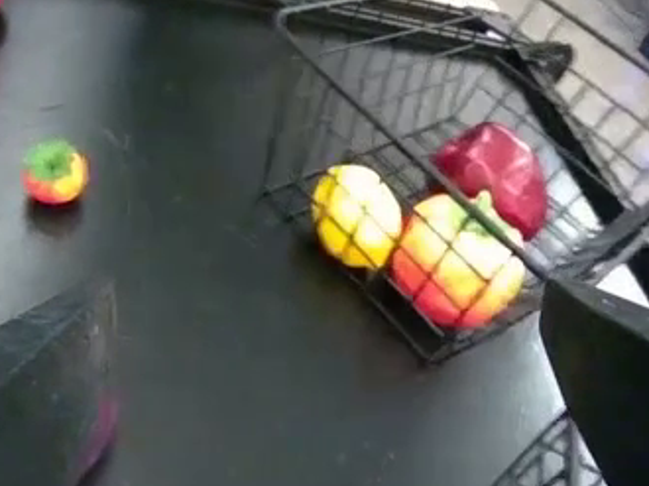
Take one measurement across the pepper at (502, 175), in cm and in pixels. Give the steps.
Actual size ≈ 7.8 cm
Edge pixels: (459, 136), (545, 214)
Apparent size = sqrt((545 - 459)^2 + (214 - 136)^2) = 116 px
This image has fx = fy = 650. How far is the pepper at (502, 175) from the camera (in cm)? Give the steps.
Depth = focal length * actual size / apparent size = 650 * 7.8 / 116 = 43.7 cm
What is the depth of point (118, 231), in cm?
38.2
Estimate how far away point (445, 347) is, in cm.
39.3
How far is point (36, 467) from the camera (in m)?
0.080
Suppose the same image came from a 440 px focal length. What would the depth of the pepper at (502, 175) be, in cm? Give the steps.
Depth = focal length * actual size / apparent size = 440 * 7.8 / 116 = 29.6 cm
